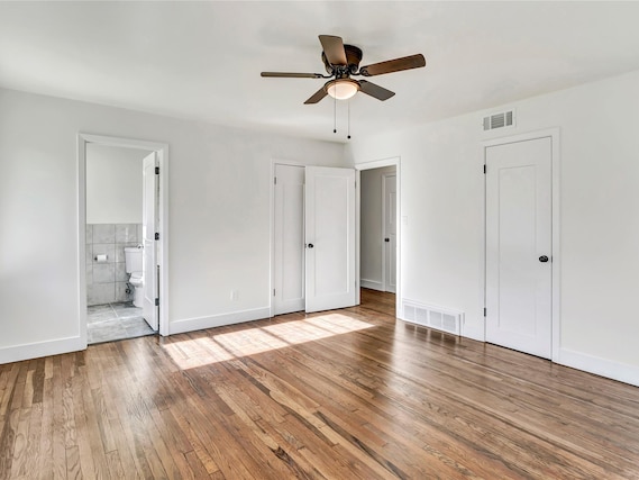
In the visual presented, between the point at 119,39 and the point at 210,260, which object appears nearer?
the point at 119,39

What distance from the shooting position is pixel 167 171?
418 cm

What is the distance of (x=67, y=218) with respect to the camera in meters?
3.59

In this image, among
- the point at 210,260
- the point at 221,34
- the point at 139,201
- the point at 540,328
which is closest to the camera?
the point at 221,34

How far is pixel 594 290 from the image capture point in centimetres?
323

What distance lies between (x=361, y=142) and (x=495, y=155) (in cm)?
205

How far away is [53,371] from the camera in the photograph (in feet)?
10.5

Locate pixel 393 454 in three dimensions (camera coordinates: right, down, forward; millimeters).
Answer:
(412, 1193, 2096)

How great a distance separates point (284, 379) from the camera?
308cm

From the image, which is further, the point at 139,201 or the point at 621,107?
the point at 139,201

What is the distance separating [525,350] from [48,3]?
4.55 metres

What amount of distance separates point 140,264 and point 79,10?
423 cm

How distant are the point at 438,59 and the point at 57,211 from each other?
3608 millimetres

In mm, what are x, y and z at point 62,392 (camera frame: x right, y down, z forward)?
(-1941, 1152, 2807)

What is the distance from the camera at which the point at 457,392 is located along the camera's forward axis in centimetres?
286

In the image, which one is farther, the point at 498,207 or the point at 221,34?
the point at 498,207

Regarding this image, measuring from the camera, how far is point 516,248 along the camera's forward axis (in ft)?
12.4

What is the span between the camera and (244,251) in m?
4.80

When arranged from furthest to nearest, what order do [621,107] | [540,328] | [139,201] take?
[139,201] → [540,328] → [621,107]

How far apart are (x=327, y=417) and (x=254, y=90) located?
274cm

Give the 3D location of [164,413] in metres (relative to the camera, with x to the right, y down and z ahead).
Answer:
(-1.05, 1.17, 2.53)

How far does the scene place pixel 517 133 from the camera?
3.73 metres

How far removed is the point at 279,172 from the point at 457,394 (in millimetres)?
3450
